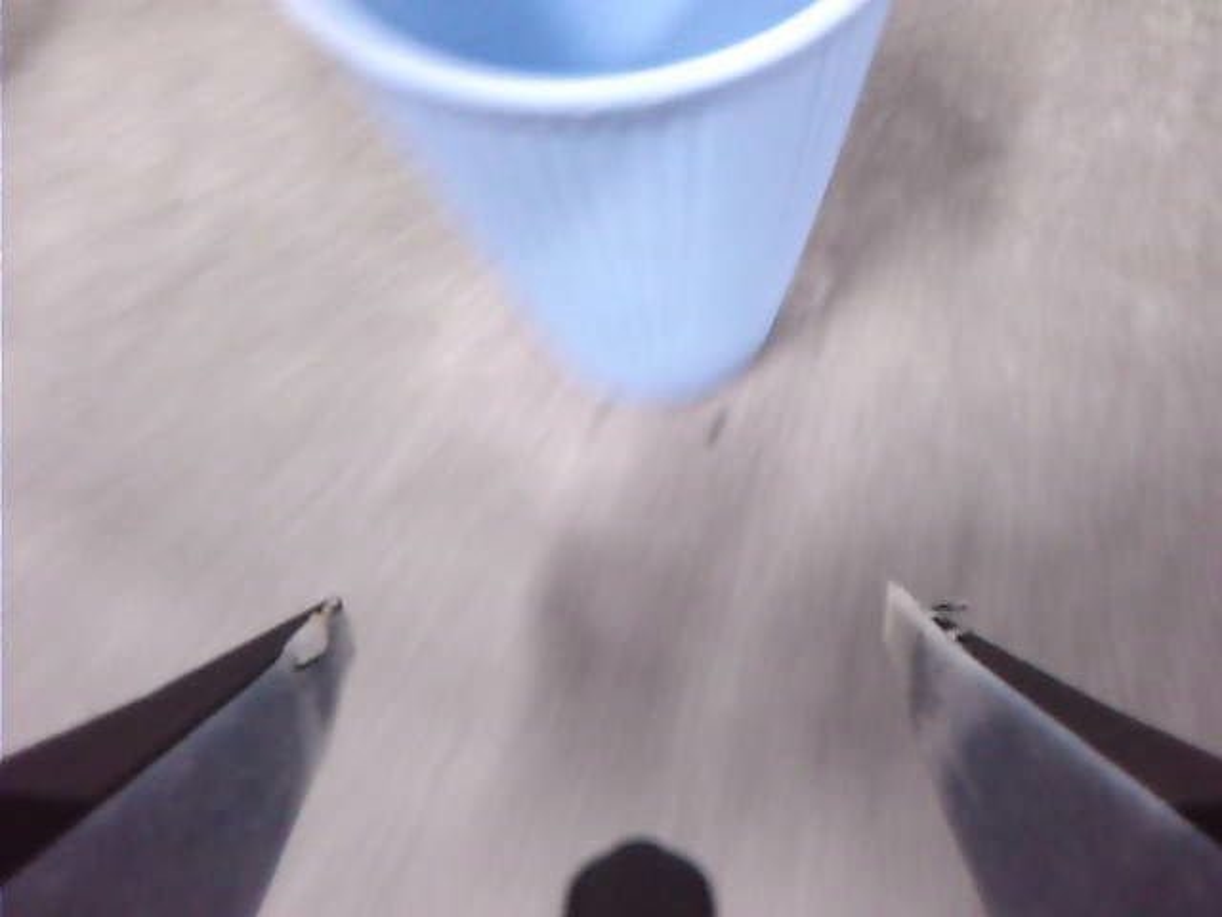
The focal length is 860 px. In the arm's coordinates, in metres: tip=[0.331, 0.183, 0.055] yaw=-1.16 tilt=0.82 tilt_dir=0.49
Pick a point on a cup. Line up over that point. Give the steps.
Cup: pixel (631, 153)
Spot straight below the gripper: (640, 676)
Offset right in the image ≈ 0.005 m
Offset up in the image ≈ 0.036 m
Image right, in the arm's axes = (cos(yaw), sin(yaw)) = (cos(-1.16), sin(-1.16)) = (0.399, -0.917)
Image up, in the arm's axes = (-sin(yaw), cos(yaw)) = (0.917, 0.399)
Move = offset right × image right + offset up × image up = 0.005 × (0.399, -0.917) + 0.036 × (0.917, 0.399) = (0.035, 0.010) m
Target = tip + move = (0.331, 0.183) + (0.035, 0.010) = (0.366, 0.193) m
Distance to move = √(0.035² + 0.010²) = 0.036 m
Lined up already (within 0.02 m)? 0.036 ≥ 0.02, so no
